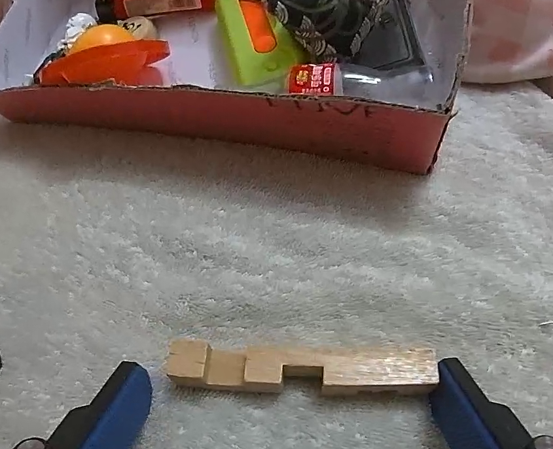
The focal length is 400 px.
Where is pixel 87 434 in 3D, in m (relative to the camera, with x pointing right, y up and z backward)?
(-0.042, -0.045, -0.072)

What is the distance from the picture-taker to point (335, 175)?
0.166 meters

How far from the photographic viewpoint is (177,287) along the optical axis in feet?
0.445

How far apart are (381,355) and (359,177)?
8.2 centimetres

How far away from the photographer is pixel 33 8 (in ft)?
0.747

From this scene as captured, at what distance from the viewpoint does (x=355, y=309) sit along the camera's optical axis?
125 mm

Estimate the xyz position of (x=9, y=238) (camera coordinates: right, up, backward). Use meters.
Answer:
(-0.127, -0.004, -0.161)

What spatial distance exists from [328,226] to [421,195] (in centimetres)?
4.2

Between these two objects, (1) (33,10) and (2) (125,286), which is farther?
(1) (33,10)

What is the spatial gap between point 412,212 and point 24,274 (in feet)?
0.532

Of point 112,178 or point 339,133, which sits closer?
point 339,133

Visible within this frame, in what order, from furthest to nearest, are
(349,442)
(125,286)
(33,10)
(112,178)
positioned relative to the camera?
(33,10), (112,178), (125,286), (349,442)

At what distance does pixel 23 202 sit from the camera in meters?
0.177

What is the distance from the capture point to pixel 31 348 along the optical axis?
12.3cm

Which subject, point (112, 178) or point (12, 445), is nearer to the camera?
point (12, 445)

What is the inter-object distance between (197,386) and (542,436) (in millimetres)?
93

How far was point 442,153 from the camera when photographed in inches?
6.85

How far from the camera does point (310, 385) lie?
0.361 ft

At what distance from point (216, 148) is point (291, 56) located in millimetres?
55

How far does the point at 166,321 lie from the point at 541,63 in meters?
0.241

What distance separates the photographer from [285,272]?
136 mm

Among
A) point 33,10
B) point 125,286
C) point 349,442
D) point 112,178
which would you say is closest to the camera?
point 349,442

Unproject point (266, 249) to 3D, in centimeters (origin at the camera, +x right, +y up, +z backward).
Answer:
(-0.4, -0.9, -14.3)
